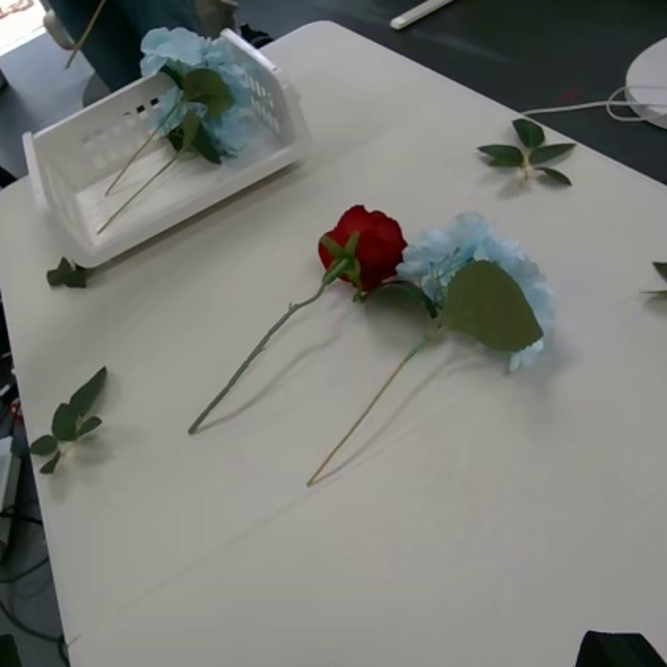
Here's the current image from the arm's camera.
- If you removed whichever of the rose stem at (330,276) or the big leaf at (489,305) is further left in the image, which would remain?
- The big leaf.
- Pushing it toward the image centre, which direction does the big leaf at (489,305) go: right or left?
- Left.
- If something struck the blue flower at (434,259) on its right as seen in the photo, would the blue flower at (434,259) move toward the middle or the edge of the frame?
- The middle.
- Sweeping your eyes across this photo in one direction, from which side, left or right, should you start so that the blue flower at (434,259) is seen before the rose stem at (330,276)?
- Right.
